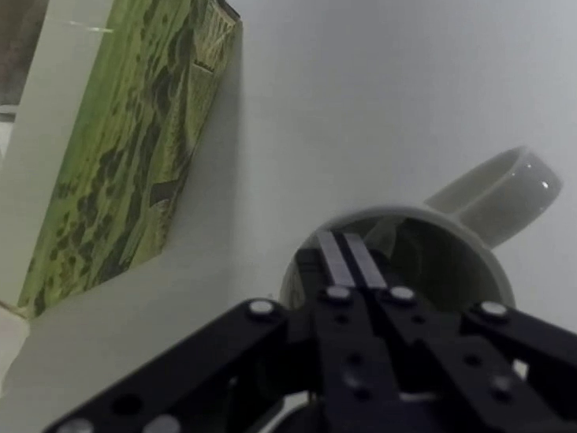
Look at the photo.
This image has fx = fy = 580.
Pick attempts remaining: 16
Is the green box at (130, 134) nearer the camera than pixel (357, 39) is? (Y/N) Y.
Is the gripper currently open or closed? It appears closed.
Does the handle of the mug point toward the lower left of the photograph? No, the handle points toward the upper right of the photograph.
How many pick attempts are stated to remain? 16 pick attempts
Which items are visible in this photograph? A pale mug, a box with a green landscape print, and a black gripper are visible on or above a white surface.
